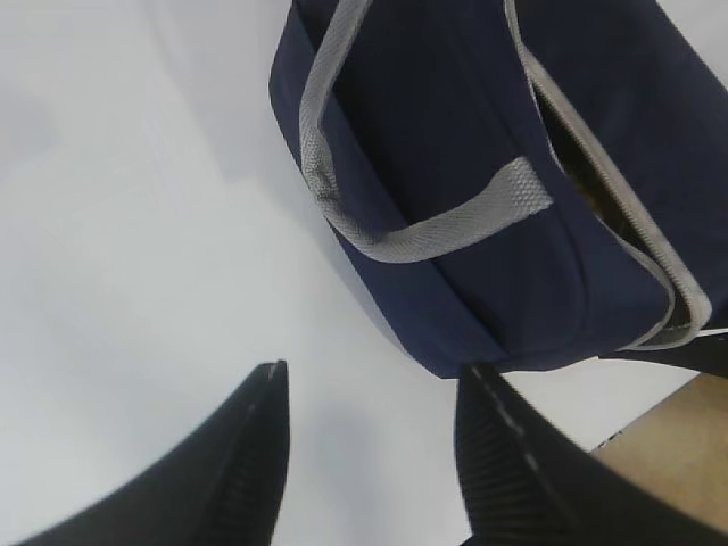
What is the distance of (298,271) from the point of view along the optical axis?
390 mm

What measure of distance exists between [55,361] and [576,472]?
1.182 feet

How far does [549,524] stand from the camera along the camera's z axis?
0.221ft

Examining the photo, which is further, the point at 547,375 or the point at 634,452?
the point at 634,452

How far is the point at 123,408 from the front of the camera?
358 mm

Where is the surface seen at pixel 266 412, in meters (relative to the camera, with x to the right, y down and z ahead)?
(-0.017, 0.027, 0.096)

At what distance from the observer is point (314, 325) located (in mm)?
386

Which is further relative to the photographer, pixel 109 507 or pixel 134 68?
pixel 134 68

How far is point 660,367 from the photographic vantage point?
427 mm

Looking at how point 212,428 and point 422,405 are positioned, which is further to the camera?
point 422,405

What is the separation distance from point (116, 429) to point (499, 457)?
1.080ft

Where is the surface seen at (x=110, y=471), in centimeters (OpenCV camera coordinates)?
(-15.7, 13.5, 35.1)

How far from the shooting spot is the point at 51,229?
0.369 m

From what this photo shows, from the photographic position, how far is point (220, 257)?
0.383m

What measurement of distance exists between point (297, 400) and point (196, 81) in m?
0.236

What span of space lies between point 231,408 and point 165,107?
34.7cm

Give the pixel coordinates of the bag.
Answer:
(455, 171)

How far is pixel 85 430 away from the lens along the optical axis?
353 millimetres
